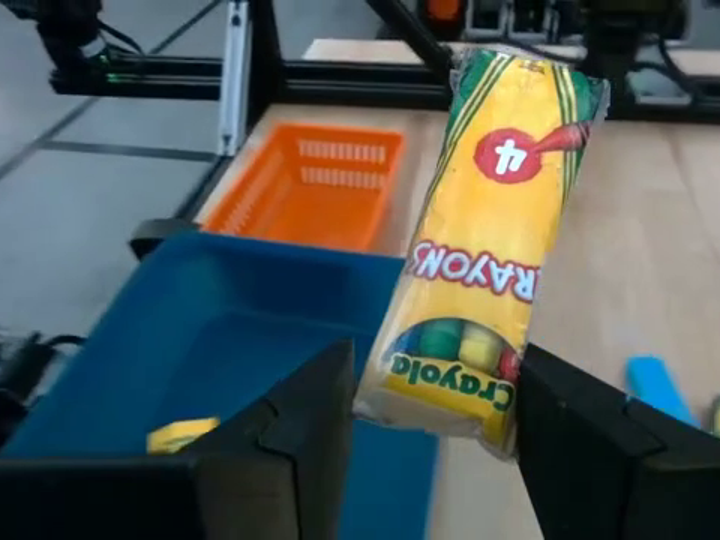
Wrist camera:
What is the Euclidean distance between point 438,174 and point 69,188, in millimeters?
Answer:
~2021 millimeters
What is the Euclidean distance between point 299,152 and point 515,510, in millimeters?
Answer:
~314 millimeters
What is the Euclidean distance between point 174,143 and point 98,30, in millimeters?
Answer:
~1495 millimeters
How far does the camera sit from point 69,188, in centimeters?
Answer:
Somewhere near 179.7 centimeters.
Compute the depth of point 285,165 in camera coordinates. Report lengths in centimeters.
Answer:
41.8 centimeters or so.
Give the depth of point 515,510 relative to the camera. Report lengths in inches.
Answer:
I'd estimate 9.5 inches.
